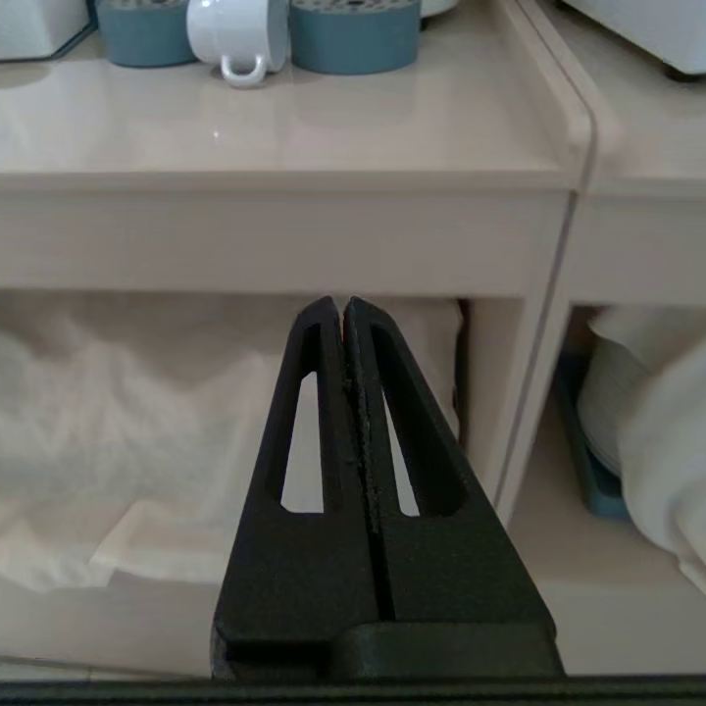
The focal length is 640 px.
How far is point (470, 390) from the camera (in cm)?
69.5
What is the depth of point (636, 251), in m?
0.429
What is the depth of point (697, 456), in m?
0.663
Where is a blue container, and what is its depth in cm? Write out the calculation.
Position in the image: (353, 35)
Edge pixels: (291, 37), (418, 37)
Apparent span = 418 − 291 = 127 px
True span ≈ 10.9 cm
Distance = focal length × true span ÷ apparent span = 640 × 10.9 ÷ 127 = 54.9 cm
